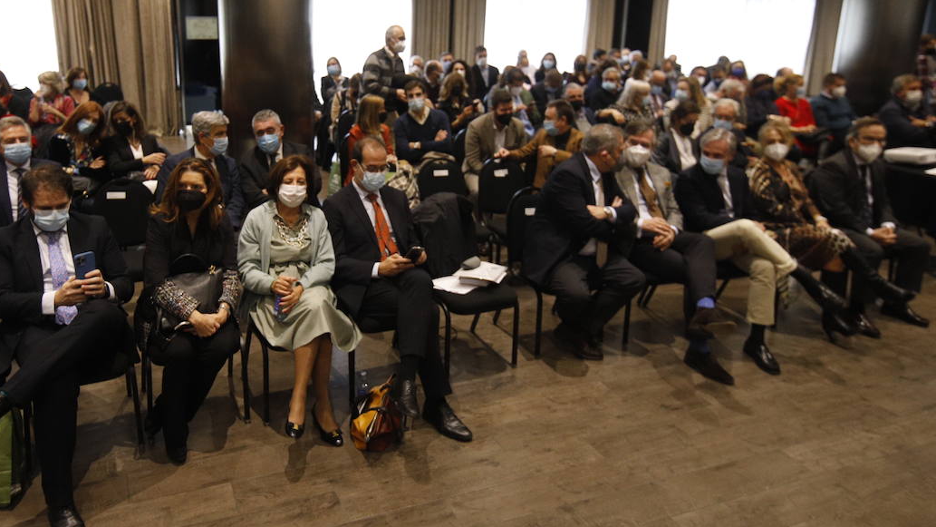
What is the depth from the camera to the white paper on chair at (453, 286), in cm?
395.1
